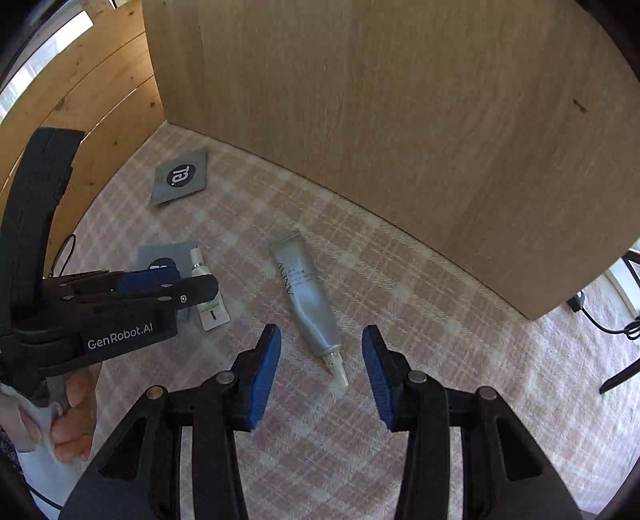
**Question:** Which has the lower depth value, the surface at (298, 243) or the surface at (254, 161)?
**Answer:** the surface at (298, 243)

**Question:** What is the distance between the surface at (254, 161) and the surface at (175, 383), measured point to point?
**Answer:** 0.222 metres

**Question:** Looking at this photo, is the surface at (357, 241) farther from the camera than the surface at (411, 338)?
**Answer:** yep

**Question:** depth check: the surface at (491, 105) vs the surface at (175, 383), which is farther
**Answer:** the surface at (175, 383)

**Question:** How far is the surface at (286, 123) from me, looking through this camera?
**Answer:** 0.178 metres

